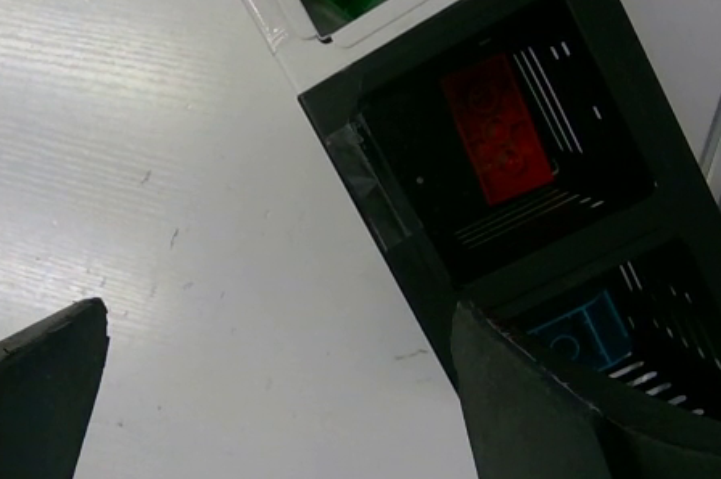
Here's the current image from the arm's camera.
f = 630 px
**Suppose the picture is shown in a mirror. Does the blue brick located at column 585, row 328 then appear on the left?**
yes

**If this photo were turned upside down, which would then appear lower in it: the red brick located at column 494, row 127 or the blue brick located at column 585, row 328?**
the red brick

